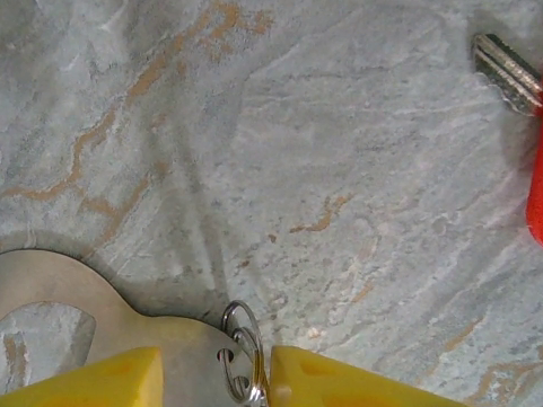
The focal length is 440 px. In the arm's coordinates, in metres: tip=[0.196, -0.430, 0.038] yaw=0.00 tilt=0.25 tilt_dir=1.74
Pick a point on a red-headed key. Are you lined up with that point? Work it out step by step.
Red-headed key: at (508, 72)
Spot straight below the gripper: (217, 333)
Offset right in the picture ~ 0.062 m
Offset up in the picture ~ 0.061 m
Picture right, in the arm's axes = (cos(yaw), sin(yaw)) = (cos(0.00), sin(0.00)) = (1.000, 0.000)
Picture up, in the arm's axes = (-sin(yaw), cos(yaw)) = (0.000, 1.000)
Move = offset right * picture right + offset up * picture up = 0.062 * (1.000, 0.000) + 0.061 * (0.000, 1.000) = (0.062, 0.061) m
New position = tip + move = (0.196, -0.430) + (0.062, 0.061) = (0.258, -0.369) m
Length of the move = sqrt(0.062**2 + 0.061**2) = 0.087 m
Lined up (within 0.02 m)? 0.087 >= 0.02, so no
